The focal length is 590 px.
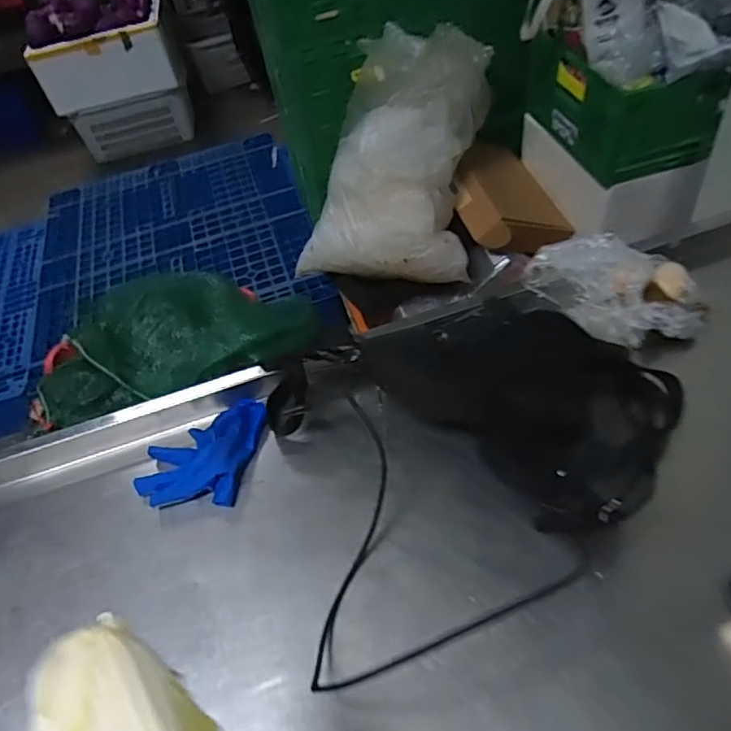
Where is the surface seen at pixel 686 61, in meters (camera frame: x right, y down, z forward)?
(0.547, -0.518, 1.002)

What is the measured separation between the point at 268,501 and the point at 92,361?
0.826m

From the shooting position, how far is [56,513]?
0.665 metres

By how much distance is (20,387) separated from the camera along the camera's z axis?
1.708m

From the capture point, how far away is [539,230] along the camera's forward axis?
131.9cm

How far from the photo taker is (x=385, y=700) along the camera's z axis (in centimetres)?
51.3

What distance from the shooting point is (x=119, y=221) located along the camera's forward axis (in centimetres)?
212.2

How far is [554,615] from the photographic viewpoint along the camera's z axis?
21.59 inches

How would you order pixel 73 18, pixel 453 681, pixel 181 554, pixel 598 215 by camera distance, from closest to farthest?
1. pixel 453 681
2. pixel 181 554
3. pixel 598 215
4. pixel 73 18

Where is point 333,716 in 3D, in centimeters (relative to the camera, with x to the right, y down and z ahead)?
(-2.7, 30.4, 50.9)

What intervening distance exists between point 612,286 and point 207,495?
0.554m

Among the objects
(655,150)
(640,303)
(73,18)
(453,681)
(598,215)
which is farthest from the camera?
(73,18)

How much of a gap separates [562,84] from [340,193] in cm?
50.4

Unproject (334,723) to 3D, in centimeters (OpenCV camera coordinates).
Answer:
(-2.7, 30.8, 50.6)

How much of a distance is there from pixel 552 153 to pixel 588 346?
2.740 feet

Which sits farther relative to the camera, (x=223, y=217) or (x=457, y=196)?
(x=223, y=217)

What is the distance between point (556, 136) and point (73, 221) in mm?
1737

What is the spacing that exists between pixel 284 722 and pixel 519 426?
14.21 inches

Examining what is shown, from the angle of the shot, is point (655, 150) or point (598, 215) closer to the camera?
point (655, 150)

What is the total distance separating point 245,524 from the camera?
63.2cm

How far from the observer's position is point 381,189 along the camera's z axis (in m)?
1.248

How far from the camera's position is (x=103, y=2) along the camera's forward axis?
2224 millimetres

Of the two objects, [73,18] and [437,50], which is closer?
[437,50]
